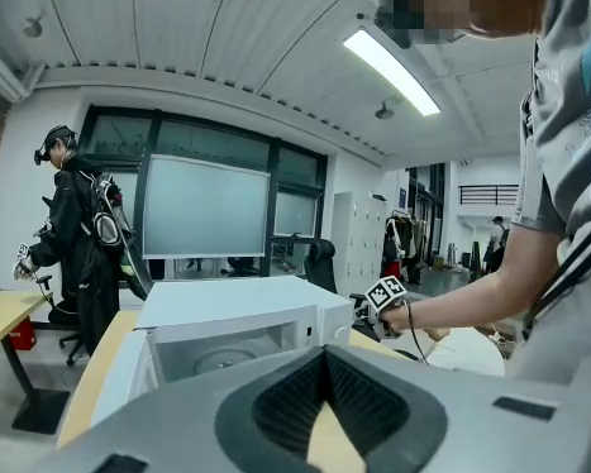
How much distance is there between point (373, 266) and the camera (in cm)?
310.4

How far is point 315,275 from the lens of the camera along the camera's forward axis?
1.418m

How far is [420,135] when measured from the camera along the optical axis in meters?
2.573

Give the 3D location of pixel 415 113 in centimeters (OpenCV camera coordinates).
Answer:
(156.9, -173.8, 206.4)

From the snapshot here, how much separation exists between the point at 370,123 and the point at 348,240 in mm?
1879

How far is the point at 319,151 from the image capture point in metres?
3.235

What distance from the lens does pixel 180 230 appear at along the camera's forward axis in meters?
2.390

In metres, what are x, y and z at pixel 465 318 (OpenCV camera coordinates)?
(0.366, 0.177, 0.296)

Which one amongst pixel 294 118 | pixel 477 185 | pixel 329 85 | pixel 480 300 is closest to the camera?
pixel 480 300

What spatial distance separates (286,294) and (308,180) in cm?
311.0

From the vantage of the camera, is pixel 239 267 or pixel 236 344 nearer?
pixel 236 344

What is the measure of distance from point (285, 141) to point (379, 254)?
251.5 centimetres

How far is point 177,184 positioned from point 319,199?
2228mm

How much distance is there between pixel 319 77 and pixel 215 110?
1317mm

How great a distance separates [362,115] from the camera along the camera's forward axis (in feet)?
8.059

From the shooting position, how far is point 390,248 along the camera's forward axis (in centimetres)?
358.6

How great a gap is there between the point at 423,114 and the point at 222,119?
8.136 feet

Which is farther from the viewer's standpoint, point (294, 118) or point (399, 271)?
point (399, 271)

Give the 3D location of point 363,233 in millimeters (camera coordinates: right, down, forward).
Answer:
(1084, -60, 2914)

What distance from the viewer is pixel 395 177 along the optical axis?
158.11 inches

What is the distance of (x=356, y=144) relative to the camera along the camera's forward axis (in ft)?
10.540

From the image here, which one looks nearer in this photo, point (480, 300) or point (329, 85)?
point (480, 300)

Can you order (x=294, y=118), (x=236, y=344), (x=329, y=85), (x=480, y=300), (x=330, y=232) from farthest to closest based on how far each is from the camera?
(x=330, y=232), (x=294, y=118), (x=329, y=85), (x=236, y=344), (x=480, y=300)
